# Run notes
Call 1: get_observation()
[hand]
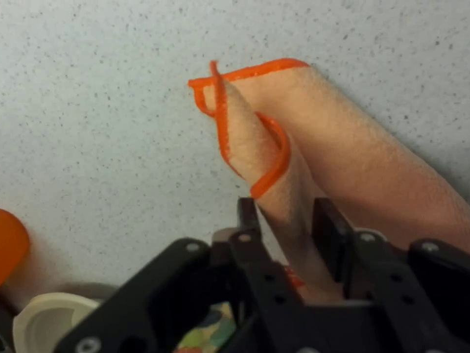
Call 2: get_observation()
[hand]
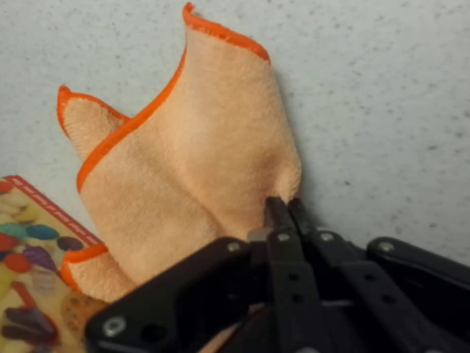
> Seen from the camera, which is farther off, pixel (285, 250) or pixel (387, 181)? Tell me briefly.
Pixel (387, 181) is the more distant one.
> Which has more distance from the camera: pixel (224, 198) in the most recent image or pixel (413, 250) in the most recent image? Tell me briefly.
That's pixel (224, 198) in the most recent image.
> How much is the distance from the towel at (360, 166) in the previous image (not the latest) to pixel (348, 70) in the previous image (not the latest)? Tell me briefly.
About 5.4 centimeters, straight-line.
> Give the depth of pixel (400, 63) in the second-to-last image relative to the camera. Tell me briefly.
Approximately 19.4 centimeters.
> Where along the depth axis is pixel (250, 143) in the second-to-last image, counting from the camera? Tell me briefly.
Maybe 16.1 centimeters.
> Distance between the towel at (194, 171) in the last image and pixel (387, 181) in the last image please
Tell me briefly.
About 9.1 centimeters, straight-line.
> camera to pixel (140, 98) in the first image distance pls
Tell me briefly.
Its depth is about 23.4 centimeters.
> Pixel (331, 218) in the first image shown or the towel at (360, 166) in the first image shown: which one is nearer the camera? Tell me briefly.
The closer one is pixel (331, 218) in the first image shown.
